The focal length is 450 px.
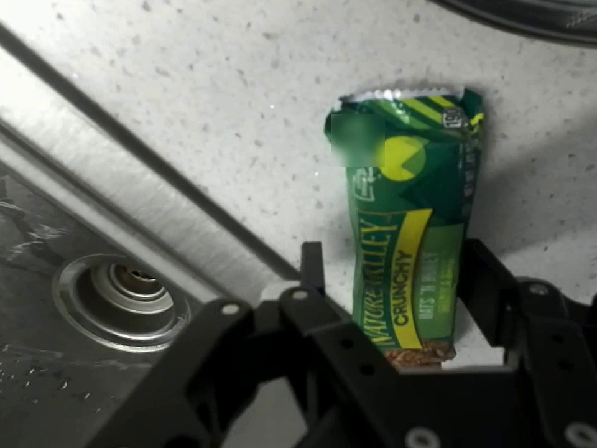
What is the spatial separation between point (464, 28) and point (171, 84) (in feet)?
0.31

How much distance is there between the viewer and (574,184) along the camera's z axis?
0.528 ft

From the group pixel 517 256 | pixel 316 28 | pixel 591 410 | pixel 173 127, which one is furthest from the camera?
pixel 517 256

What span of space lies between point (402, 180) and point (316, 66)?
1.78 inches

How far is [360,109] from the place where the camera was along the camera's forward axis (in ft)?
0.46

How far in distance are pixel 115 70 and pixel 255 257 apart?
8.6 centimetres

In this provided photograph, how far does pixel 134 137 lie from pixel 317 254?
0.08m

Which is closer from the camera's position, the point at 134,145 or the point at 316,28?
the point at 316,28

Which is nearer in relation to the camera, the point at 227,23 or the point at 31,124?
the point at 227,23

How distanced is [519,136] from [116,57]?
13.5 centimetres

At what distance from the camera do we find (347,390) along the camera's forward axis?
0.269 feet

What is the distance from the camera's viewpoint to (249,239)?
18.5 cm

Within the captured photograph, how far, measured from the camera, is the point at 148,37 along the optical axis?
141mm

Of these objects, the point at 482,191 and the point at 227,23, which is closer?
the point at 227,23

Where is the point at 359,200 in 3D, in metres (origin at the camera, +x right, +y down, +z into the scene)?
(0.019, -0.007, 0.143)

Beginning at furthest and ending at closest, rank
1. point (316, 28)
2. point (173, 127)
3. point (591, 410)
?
point (173, 127) > point (316, 28) > point (591, 410)

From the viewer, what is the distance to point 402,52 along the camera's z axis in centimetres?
13.9

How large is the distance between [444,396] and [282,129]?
0.330 ft

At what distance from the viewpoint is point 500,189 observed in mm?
164

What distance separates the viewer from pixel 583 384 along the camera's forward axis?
79mm

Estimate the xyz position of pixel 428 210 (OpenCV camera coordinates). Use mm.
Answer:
(41, -4, 141)

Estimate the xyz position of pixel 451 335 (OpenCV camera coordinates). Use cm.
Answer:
(5.9, 4.3, 17.4)

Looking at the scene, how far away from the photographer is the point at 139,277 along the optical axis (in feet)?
1.38
